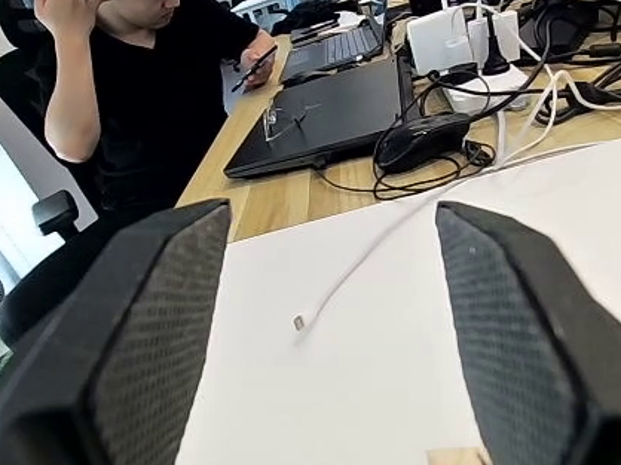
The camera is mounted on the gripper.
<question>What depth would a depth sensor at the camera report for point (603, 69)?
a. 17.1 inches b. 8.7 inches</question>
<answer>a</answer>
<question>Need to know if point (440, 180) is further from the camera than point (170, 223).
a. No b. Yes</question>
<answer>b</answer>
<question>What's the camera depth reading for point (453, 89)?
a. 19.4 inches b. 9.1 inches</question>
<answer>a</answer>
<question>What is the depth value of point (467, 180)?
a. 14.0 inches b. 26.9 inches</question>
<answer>a</answer>
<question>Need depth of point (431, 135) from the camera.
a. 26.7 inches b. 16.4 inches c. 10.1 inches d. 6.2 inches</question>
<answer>b</answer>
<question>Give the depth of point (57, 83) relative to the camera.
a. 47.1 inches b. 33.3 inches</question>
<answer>b</answer>
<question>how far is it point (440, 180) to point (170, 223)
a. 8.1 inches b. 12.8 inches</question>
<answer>b</answer>
